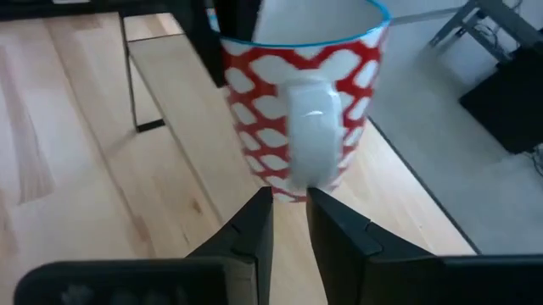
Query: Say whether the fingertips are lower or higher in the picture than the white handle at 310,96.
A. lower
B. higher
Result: A
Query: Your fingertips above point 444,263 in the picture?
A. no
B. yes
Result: B
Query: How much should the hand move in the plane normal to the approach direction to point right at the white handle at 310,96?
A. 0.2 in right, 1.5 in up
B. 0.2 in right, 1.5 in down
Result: A
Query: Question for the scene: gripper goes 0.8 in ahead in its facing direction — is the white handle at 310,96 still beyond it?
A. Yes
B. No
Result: B
